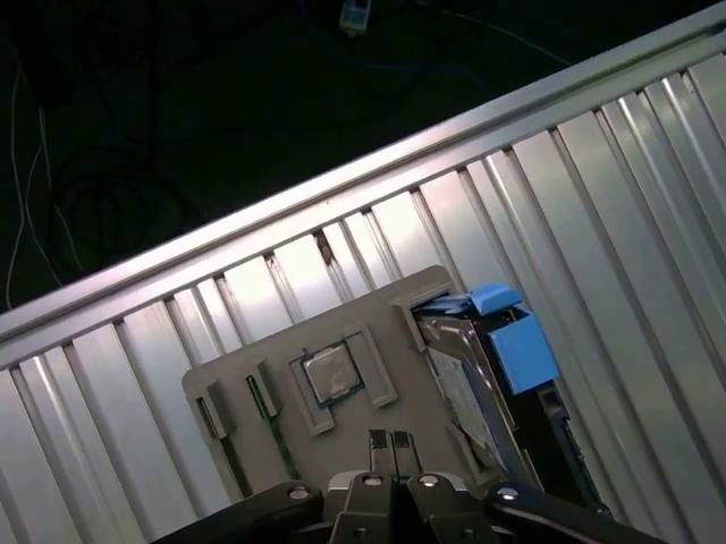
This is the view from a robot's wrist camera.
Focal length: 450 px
The spot at (280, 213) or the spot at (228, 517), which one's closer? Tell me briefly.
The spot at (228, 517), it seems.

What's the depth of the spot at (647, 456) in this frame? Tell me briefly.
Maybe 336mm.

How much is the distance from the spot at (280, 213) to the spot at (647, 456)? Tell me briefly.
Approximately 331mm.

Which of these is closer to the viewer: the spot at (96, 306) or the spot at (382, 36)? Tell me briefly.
The spot at (96, 306) is nearer.

Work out which of the spot at (115, 26) and the spot at (328, 423) is closer to the camera. Tell me briefly.
It's the spot at (328, 423).

